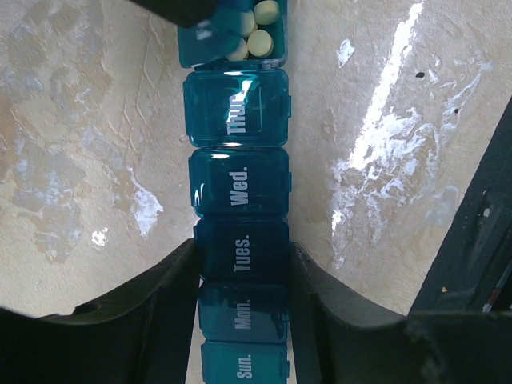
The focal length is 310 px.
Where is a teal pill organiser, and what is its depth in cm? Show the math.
Pixel: (230, 363)
Endpoints: (202, 362), (288, 362)
Span in pixels = 288 - 202 = 86 px
Physical span ≈ 3.9 cm
Distance = focal length * physical span / span in pixels = 310 * 3.9 / 86 = 14.1 cm
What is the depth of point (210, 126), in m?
0.118
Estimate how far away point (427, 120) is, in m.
0.133
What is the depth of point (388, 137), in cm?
13.6
